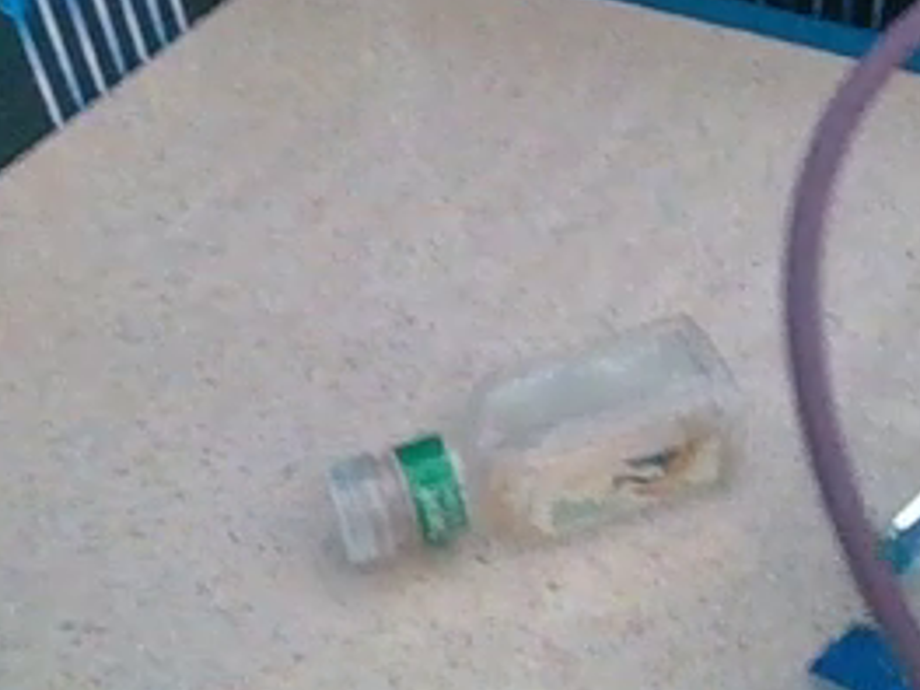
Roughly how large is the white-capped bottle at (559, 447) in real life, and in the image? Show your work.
Actual size: about 16.1 cm
Endpoints: (337, 522), (735, 389)
Size in the image = sqrt((735 - 337)^2 + (522 - 389)^2) = 420 px
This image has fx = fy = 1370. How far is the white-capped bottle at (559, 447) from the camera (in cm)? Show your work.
Distance = focal length * actual size / size in the image = 1370 * 16.1 / 420 = 52.5 cm
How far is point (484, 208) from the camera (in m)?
0.706
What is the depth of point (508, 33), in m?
0.825
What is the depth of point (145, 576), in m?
0.553
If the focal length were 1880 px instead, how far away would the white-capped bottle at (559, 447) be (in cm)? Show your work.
Distance = focal length * actual size / size in the image = 1880 * 16.1 / 420 = 72.1 cm
